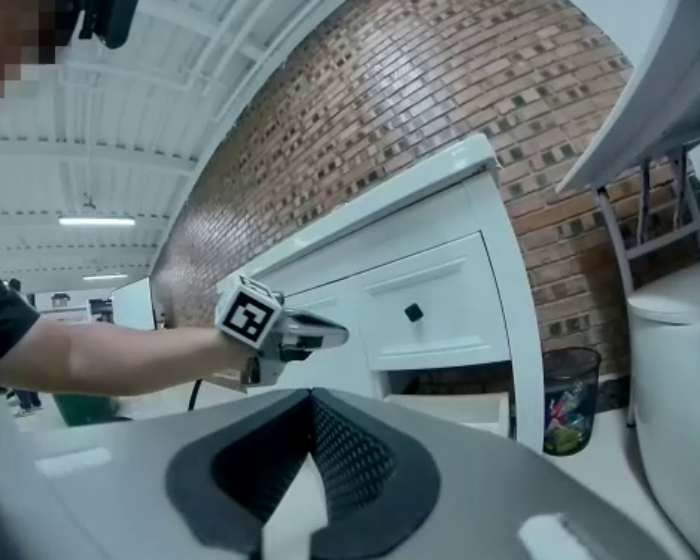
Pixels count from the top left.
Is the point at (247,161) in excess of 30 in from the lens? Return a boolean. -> True
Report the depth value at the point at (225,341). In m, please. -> It's about 0.271 m away.
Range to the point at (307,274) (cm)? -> 59.1 cm.
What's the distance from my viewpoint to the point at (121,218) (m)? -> Roughly 2.473 m.
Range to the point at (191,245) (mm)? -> The point at (191,245) sits about 2379 mm away.
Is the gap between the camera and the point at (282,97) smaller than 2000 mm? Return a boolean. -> True
